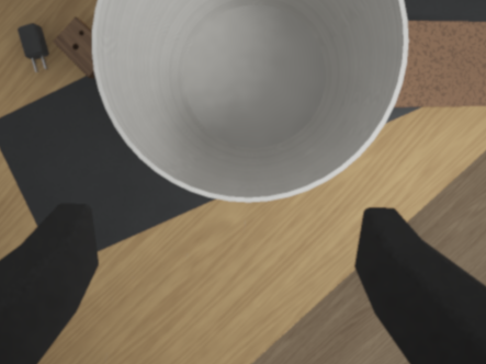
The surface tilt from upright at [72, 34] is 90°.
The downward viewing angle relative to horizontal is 82°.
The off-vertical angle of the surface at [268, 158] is 14°.
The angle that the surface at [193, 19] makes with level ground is 74°.
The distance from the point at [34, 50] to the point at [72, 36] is 5 cm.
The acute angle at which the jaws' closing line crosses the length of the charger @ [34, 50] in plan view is 74°.
